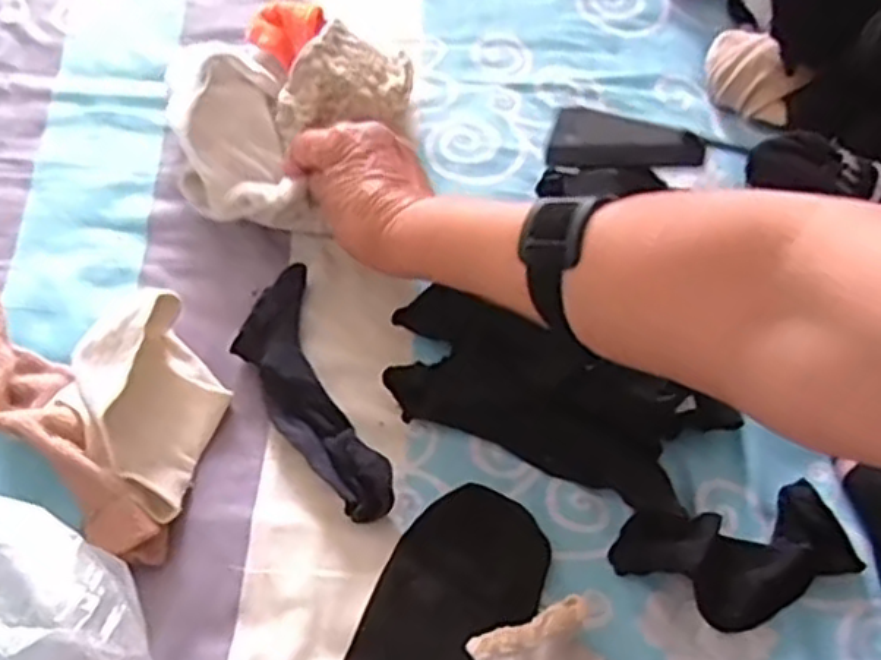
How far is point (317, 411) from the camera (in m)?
0.490
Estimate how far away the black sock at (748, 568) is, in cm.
45.6
